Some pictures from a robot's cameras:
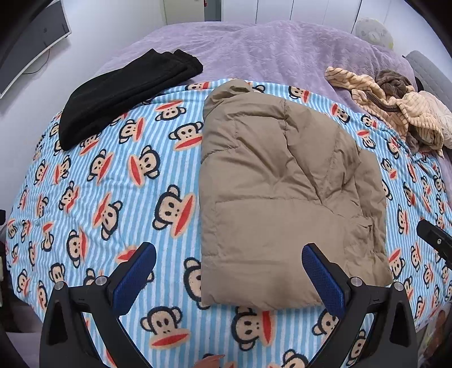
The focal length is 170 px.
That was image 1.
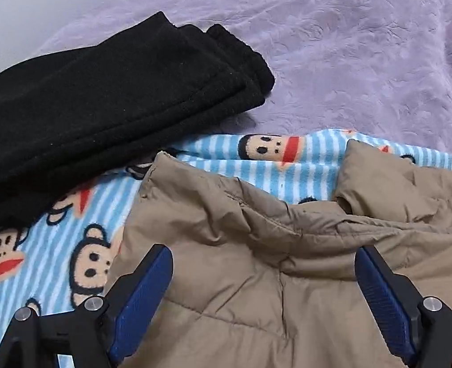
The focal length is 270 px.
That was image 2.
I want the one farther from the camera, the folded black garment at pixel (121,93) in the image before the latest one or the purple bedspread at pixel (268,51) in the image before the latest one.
the purple bedspread
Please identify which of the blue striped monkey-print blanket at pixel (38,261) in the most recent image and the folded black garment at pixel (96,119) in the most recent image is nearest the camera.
The blue striped monkey-print blanket is closest.
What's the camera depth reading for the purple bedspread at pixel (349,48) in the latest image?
425 mm.
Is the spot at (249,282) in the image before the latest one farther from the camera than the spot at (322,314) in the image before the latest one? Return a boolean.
False
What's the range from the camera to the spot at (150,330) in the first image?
Close to 199 mm.
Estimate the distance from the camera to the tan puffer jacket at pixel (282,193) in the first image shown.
199 mm from the camera.
